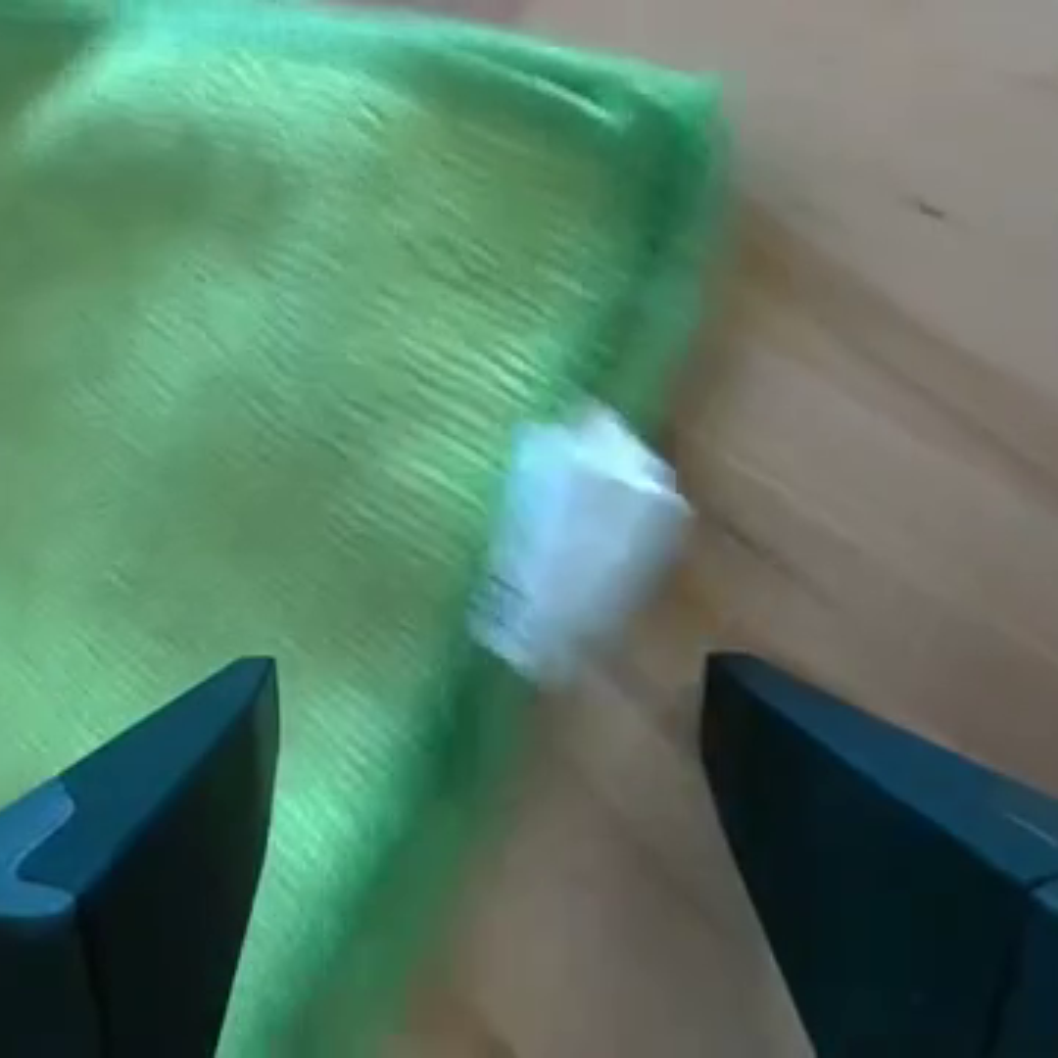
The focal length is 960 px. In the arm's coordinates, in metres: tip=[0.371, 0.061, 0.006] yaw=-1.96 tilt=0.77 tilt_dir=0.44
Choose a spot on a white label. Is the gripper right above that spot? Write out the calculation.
White label: at (586, 551)
Where the gripper would land: (554, 696)
Gap right in the image ≈ 0.007 m
Gap up in the image ≈ 0.018 m
Image right, in the arm's axes = (cos(yaw), sin(yaw)) = (cos(-1.96), sin(-1.96)) = (-0.379, -0.925)
Image up, in the arm's axes = (-sin(yaw), cos(yaw)) = (0.925, -0.379)
Move = gap right × image right + gap up × image up = 0.007 × (-0.379, -0.925) + 0.018 × (0.925, -0.379) = (0.014, -0.013) m
New position = tip + move = (0.371, 0.061) + (0.014, -0.013) = (0.385, 0.048) m
Distance to move = √(0.014² + (-0.013)²) = 0.019 m
Lined up (within 0.02 m)? 0.019 < 0.02, so yes
